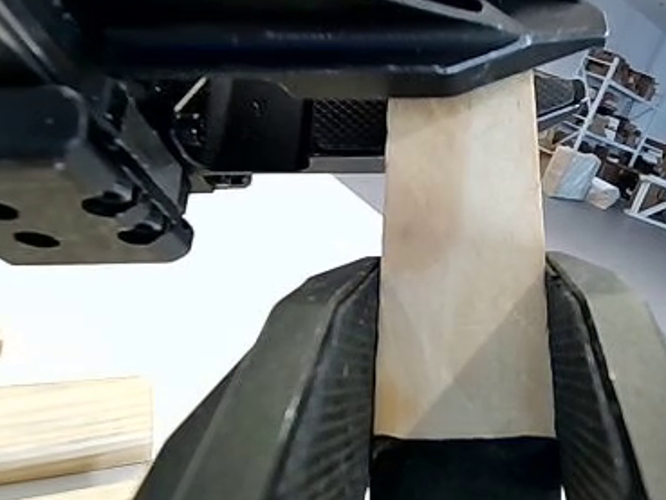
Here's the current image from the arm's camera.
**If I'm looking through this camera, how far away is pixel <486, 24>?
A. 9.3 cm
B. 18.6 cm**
A

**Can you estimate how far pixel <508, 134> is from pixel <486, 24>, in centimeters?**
2.0 cm

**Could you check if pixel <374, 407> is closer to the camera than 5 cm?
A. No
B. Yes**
A

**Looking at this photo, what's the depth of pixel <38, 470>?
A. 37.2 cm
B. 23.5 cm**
B

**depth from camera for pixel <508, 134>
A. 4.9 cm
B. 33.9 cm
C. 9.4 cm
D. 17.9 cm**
C

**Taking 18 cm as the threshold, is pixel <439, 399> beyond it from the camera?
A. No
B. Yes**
A

